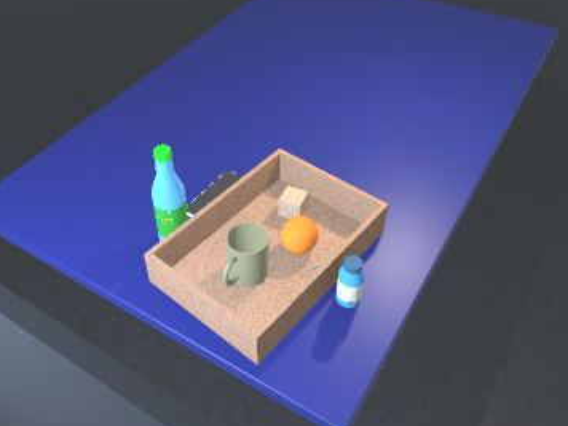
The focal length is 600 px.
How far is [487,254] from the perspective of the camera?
2.06 m

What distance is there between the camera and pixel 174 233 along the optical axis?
107.8cm

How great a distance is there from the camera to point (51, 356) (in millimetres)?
470

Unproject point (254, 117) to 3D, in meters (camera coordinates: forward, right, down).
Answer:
(1.454, -0.073, -0.234)

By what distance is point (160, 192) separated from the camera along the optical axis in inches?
40.92

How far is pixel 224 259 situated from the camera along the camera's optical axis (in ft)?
3.72

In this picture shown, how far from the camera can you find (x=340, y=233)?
1.19 meters

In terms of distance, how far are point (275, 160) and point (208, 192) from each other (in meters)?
0.16

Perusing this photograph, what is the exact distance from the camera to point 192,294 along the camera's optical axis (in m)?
1.00

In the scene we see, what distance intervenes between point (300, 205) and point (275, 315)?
282 millimetres

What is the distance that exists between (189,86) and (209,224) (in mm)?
538

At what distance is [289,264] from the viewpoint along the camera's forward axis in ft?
3.71

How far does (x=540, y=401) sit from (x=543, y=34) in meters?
1.01

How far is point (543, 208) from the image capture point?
2.22 metres

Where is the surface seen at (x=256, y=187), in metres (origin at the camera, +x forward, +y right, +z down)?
(1.230, -0.059, -0.053)

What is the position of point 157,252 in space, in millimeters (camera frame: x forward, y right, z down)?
(1054, -226, 71)

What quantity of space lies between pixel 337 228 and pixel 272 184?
0.588 feet
